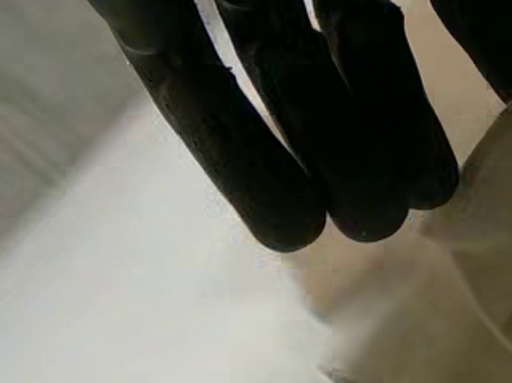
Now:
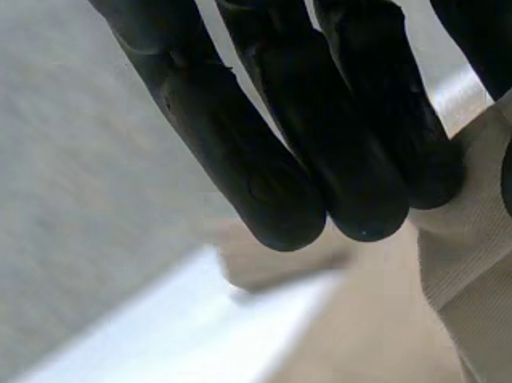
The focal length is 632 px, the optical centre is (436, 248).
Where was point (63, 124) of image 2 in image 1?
out of view
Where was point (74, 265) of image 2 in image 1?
out of view
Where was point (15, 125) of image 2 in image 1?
out of view
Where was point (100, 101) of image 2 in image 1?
out of view
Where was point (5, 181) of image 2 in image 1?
out of view
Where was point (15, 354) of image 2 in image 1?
out of view
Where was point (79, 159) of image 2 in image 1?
out of view
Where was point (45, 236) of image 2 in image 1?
out of view
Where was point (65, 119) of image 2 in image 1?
out of view
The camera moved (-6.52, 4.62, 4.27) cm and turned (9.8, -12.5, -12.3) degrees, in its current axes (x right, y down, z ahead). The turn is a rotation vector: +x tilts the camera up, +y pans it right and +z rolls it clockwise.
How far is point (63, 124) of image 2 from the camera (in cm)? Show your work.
In image 1: out of view, so can't triangulate
Depth ≈ 55.9 cm
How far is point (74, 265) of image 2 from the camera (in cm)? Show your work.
In image 1: out of view, so can't triangulate
Depth ≈ 57.6 cm
